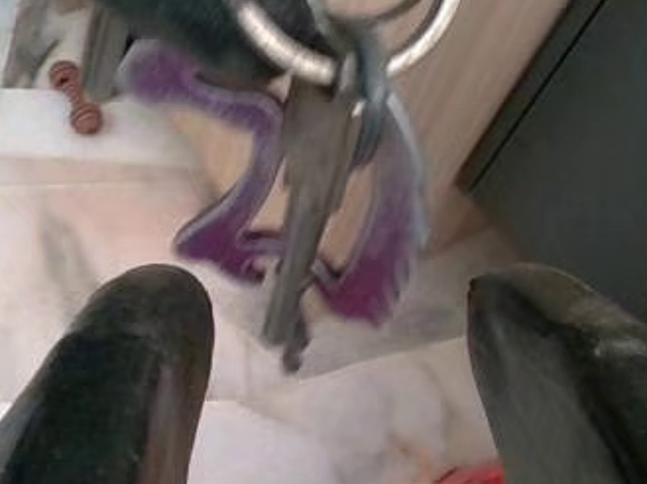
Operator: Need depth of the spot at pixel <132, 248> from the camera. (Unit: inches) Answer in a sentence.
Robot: The spot at pixel <132, 248> sits 35.8 in from the camera.
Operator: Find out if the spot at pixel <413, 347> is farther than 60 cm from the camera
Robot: yes
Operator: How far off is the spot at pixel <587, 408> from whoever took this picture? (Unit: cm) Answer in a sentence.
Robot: The estimated depth of the spot at pixel <587, 408> from the camera is 6.7 cm.
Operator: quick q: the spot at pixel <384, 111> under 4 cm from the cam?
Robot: no
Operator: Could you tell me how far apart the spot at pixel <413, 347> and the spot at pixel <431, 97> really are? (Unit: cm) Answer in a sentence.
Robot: Between the spot at pixel <413, 347> and the spot at pixel <431, 97>, the distance is 41.4 cm.
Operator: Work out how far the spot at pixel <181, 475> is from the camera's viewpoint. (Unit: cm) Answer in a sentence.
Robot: The depth of the spot at pixel <181, 475> is 8.1 cm.
